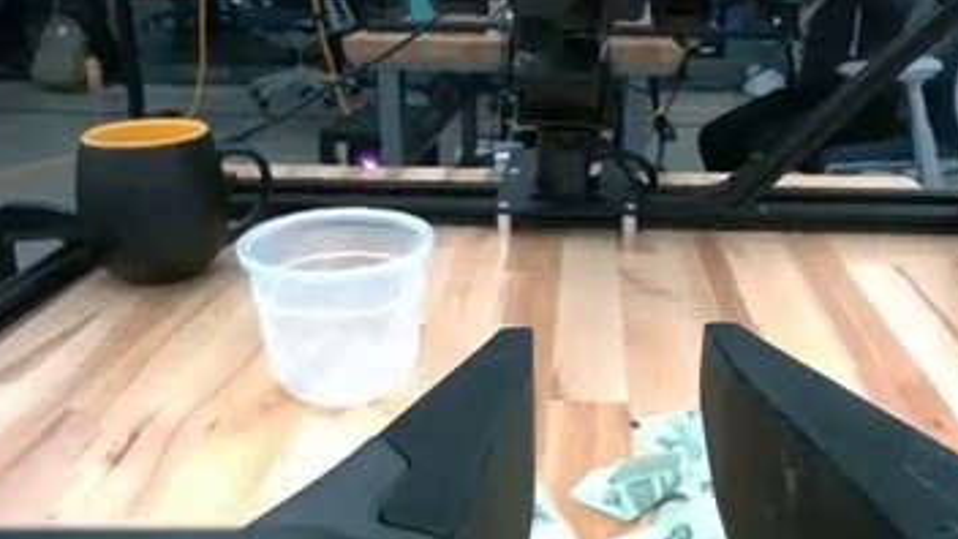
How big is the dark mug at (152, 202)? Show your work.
True span ≈ 12.0 cm
Endpoints: (144, 121), (160, 281)
Apparent span = √((160 − 144)² + (281 − 121)²) = 161 px
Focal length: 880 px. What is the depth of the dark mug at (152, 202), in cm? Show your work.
Distance = focal length × true span / apparent span = 880 × 12.0 / 161 = 65.6 cm
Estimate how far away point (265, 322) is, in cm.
47.0
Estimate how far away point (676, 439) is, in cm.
45.3
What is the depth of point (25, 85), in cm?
520.5
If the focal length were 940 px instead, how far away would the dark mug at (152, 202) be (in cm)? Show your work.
Distance = focal length × true span / apparent span = 940 × 12.0 / 161 = 70.1 cm
